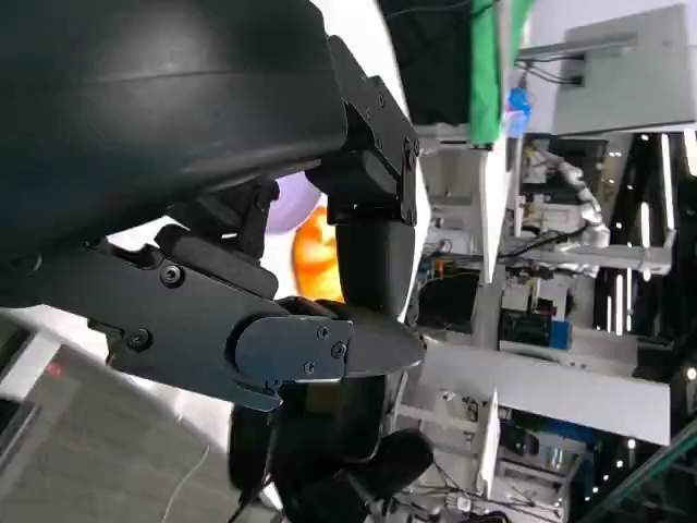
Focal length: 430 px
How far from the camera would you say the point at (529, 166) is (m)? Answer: About 2.375 m
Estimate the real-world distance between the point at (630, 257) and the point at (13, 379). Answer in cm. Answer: About 237.5 cm
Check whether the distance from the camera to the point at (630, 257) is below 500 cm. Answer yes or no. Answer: Yes
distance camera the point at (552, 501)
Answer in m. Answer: About 3.936 m
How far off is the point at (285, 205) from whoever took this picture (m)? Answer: About 0.399 m
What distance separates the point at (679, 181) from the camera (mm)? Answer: About 3928 mm
